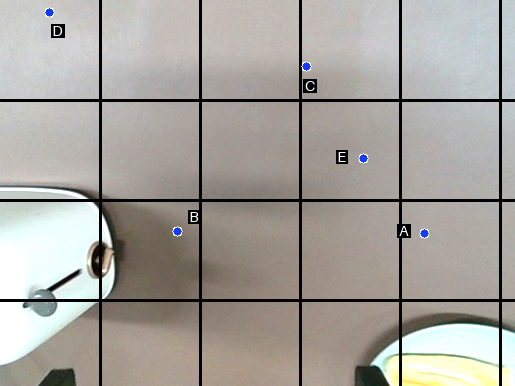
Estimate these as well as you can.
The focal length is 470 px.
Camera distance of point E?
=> Approx. 43.3 cm
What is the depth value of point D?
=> Approx. 48.4 cm
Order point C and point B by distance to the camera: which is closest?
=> Point C
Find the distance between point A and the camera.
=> Approx. 43.4 cm
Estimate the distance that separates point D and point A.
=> Approx. 43.3 cm
